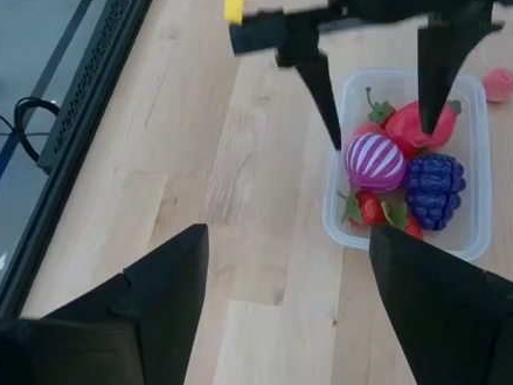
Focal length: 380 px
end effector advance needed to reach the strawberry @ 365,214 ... 19.3 cm
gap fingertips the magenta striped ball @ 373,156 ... 22.6 cm
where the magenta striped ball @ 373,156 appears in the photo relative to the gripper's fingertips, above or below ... above
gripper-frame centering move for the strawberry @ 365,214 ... 8.0 cm to the right, 8.2 cm down
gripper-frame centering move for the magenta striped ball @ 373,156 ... 8.5 cm to the right, 3.5 cm down
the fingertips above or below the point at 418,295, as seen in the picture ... above
